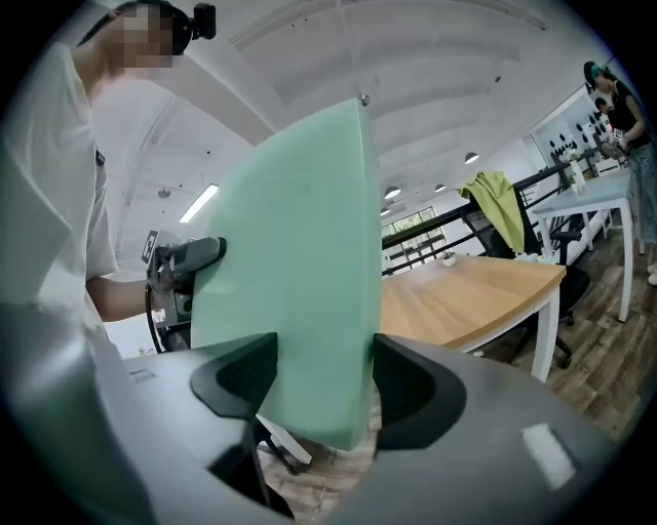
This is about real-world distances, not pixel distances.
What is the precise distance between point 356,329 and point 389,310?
535 mm

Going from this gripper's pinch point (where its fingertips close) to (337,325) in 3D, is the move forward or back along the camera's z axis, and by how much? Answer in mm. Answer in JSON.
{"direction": "back", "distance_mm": 23}

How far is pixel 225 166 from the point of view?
245.5 centimetres

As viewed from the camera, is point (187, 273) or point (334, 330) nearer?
point (334, 330)

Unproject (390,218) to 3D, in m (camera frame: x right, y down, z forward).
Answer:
(3.083, -2.000, 7.075)

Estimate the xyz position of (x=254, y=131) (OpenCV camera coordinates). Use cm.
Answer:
(-56.5, -99.6, 92.9)

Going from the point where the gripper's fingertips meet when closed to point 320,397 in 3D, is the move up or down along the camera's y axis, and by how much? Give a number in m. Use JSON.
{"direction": "down", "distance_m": 0.030}

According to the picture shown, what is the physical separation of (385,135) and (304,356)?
16.310 feet

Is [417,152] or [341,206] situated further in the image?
[417,152]

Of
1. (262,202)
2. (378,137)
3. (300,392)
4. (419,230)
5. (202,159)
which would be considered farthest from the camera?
(378,137)

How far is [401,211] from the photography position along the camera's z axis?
685.5cm

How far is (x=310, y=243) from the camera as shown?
0.108 m

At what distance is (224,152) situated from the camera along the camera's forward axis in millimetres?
2187

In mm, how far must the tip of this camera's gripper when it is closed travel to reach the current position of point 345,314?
36

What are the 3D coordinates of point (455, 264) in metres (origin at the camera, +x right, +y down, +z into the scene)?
(0.644, 0.020, 0.648)

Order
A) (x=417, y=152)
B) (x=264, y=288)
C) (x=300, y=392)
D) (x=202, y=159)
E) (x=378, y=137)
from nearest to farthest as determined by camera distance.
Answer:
(x=300, y=392) < (x=264, y=288) < (x=202, y=159) < (x=378, y=137) < (x=417, y=152)

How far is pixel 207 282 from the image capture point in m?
0.154

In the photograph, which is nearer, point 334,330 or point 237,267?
point 334,330

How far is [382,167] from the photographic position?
4.761 m

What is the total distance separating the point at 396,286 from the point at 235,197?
0.801 metres

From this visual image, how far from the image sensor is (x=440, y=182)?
18.368 feet

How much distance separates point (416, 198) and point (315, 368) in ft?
26.162

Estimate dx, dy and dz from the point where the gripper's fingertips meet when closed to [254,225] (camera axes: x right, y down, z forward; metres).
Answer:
(-0.064, -0.087, 0.033)

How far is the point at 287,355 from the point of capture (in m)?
0.089

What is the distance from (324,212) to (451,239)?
8.636 m

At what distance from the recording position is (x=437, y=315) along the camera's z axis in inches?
14.23

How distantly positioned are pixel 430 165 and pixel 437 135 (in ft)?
5.751
